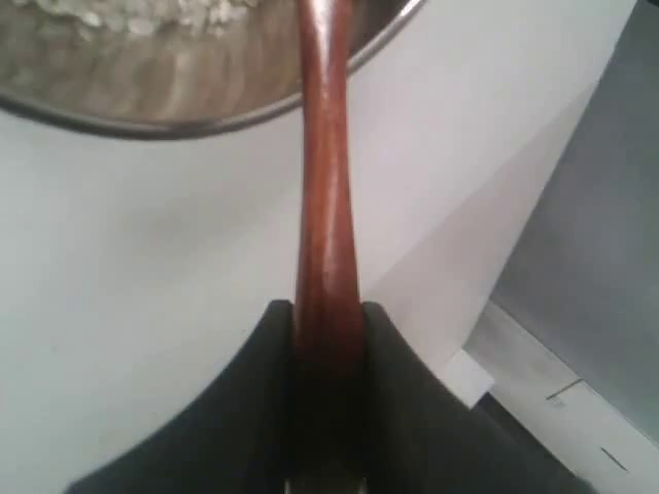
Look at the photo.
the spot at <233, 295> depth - 294 mm
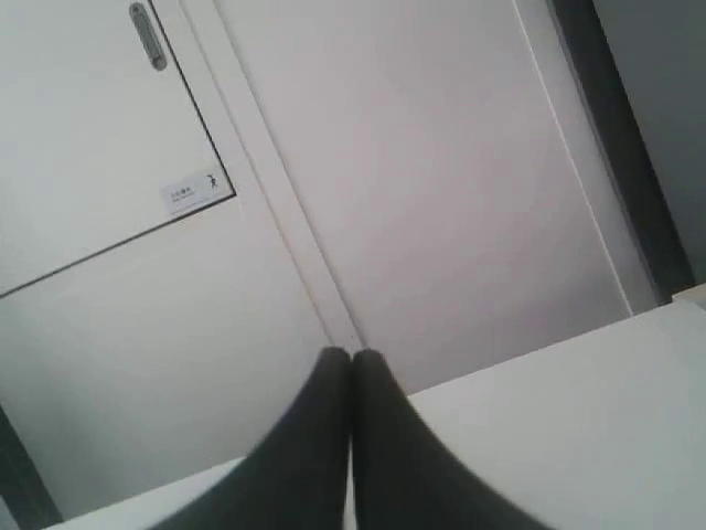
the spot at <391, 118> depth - 980 mm
